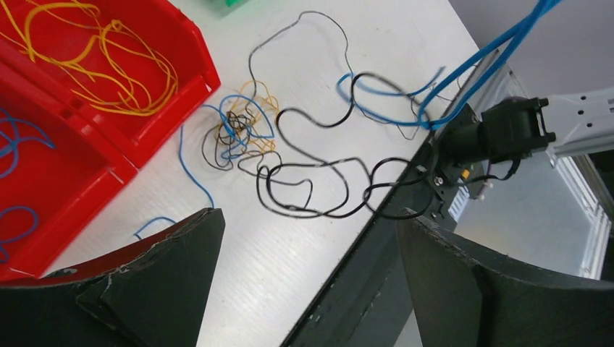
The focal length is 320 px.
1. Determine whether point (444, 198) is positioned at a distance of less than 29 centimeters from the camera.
no
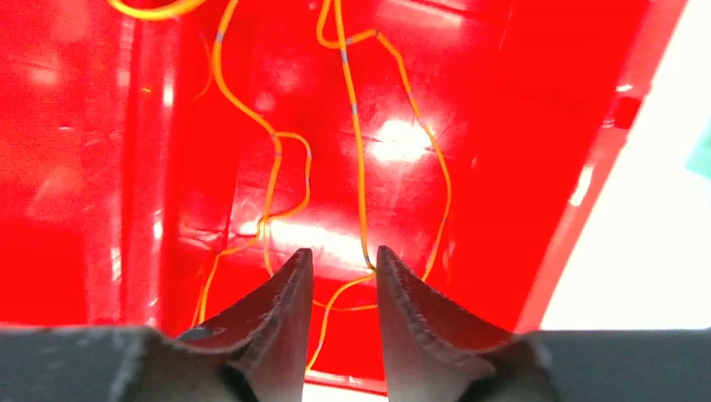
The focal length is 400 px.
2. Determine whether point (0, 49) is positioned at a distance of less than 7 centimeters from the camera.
no
